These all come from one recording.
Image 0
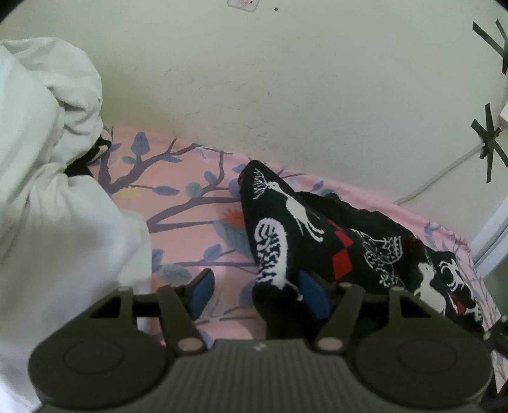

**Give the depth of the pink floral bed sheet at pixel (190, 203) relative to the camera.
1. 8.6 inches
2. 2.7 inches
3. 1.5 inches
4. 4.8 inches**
1

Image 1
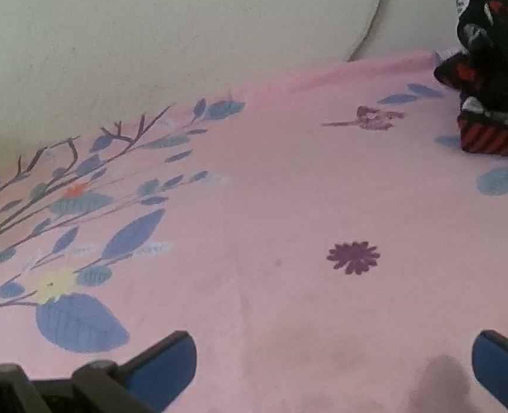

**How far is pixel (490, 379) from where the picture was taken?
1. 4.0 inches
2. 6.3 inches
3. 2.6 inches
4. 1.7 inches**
1

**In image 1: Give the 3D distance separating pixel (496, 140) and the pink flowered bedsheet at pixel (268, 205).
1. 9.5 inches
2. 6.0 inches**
2

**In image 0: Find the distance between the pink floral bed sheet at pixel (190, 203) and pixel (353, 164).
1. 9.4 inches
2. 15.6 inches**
1

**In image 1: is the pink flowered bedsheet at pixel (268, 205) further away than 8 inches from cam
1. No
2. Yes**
2

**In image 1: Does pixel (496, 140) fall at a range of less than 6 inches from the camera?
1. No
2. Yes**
1

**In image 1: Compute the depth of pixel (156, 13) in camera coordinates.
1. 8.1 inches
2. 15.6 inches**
2

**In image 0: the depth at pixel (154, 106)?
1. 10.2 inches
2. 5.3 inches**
1

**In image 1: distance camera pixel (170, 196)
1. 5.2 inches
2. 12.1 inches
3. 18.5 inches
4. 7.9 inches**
2

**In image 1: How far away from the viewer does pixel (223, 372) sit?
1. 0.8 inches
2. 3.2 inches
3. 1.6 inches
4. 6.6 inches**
4

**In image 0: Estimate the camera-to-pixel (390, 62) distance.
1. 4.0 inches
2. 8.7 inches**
2

